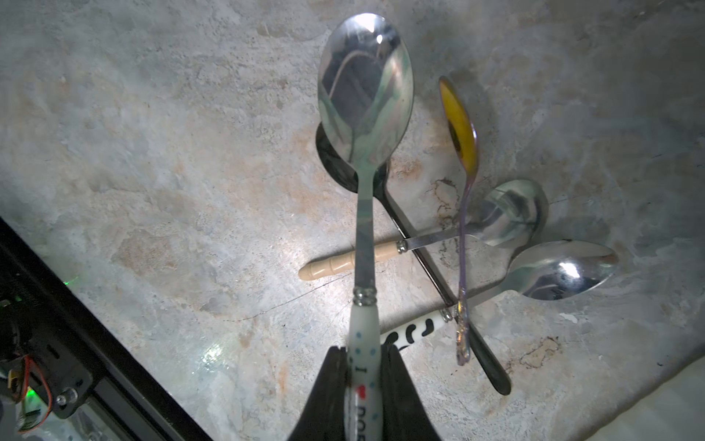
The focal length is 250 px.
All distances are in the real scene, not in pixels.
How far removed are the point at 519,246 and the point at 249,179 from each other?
187 mm

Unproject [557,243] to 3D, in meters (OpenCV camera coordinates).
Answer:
(0.123, 0.015, 0.152)

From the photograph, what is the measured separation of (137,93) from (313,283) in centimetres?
17.9

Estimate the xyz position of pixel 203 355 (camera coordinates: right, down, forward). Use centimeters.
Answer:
(-13.0, 10.9, 21.0)

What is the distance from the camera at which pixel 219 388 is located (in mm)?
214

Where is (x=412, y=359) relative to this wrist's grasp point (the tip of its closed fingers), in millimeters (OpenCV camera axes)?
(40, 47, 88)

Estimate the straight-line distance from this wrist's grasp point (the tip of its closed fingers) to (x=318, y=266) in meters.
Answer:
0.090

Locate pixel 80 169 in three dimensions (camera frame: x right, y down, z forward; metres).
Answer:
(-0.218, -0.035, 0.195)

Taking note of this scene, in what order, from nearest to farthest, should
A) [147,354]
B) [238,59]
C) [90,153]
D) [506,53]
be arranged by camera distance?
[506,53] → [238,59] → [90,153] → [147,354]

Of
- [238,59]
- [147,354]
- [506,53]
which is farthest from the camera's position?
[147,354]

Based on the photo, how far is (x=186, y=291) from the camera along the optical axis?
0.201 meters

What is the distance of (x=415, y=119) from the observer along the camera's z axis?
156 mm

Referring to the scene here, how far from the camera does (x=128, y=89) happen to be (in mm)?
178

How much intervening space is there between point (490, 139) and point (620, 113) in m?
0.070

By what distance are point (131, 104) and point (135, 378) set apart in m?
0.221

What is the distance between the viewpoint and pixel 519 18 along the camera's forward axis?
0.139m

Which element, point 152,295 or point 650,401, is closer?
point 650,401

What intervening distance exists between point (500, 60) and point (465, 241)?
0.102 m

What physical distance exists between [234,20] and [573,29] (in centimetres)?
20.2

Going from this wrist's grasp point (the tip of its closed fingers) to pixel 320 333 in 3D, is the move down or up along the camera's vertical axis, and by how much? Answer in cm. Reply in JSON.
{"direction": "down", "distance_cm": 3.2}

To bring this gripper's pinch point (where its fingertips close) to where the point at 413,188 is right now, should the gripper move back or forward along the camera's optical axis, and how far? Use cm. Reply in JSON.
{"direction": "forward", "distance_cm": 6.8}

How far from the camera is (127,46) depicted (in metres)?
0.172

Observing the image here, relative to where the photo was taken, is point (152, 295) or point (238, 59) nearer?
point (238, 59)

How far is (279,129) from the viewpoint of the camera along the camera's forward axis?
0.168 meters

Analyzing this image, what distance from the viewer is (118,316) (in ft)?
0.705

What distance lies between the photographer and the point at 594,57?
137mm

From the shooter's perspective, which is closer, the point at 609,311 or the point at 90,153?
the point at 609,311
